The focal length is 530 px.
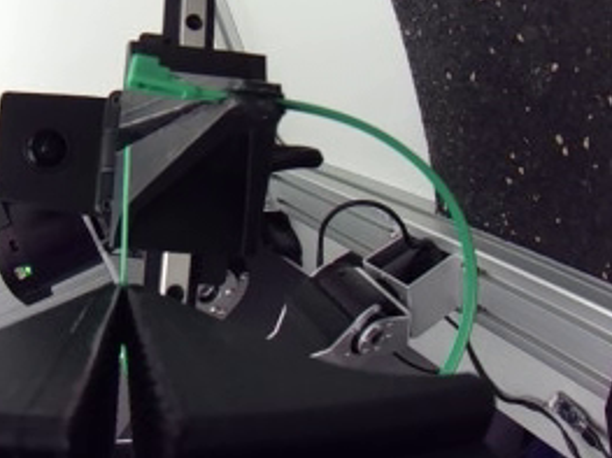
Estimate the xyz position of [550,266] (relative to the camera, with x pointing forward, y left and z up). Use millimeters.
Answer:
(376, -191, -33)

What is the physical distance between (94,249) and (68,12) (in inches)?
19.82

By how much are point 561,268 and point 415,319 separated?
0.13m

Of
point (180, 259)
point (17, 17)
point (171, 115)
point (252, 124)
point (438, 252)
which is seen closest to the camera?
point (252, 124)

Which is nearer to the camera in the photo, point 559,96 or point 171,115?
point 171,115

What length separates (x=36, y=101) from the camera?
0.18 metres

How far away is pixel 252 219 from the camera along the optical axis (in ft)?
0.53

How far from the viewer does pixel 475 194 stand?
42.8cm

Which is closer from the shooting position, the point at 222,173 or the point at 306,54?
the point at 222,173

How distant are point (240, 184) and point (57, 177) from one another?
0.08 metres

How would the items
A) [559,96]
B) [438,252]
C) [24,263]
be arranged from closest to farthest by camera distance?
[24,263], [559,96], [438,252]

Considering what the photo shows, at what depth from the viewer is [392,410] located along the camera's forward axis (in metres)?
0.05

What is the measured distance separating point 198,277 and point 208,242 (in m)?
0.02

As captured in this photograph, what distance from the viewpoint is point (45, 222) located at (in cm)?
23.3

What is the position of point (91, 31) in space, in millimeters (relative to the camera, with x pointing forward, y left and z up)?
(627, 277, 265)

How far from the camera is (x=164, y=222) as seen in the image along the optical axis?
0.16 m

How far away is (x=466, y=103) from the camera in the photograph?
387 millimetres

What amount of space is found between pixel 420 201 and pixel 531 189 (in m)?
0.15

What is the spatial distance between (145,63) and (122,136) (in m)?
0.07

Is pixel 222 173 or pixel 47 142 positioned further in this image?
pixel 47 142

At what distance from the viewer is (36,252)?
0.23 metres

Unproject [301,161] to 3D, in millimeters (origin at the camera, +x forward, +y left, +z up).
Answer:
(279, 2, 35)

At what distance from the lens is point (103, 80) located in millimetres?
658
